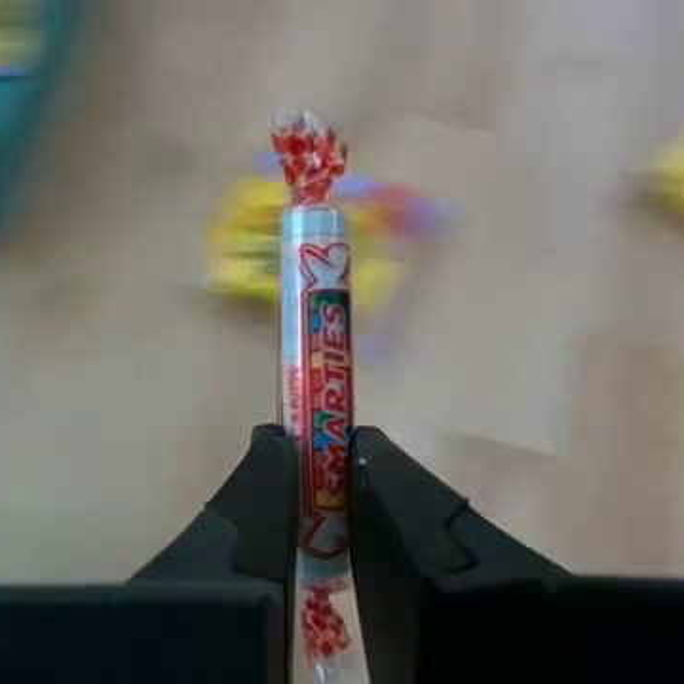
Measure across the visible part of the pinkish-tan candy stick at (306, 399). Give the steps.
Real span ≈ 1.2 cm
Edges: (280, 401), (352, 398)
Span in the image = √((352 - 280)² + (401 - 398)²) = 72 px
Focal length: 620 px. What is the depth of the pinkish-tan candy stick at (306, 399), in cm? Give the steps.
Depth = focal length × real span / span in the image = 620 × 1.2 / 72 = 10.3 cm
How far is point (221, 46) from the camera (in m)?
0.280
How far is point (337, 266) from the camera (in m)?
0.107
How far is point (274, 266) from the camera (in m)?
0.225
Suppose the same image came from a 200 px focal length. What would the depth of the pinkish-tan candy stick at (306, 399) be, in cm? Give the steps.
Depth = focal length × real span / span in the image = 200 × 1.2 / 72 = 3.3 cm
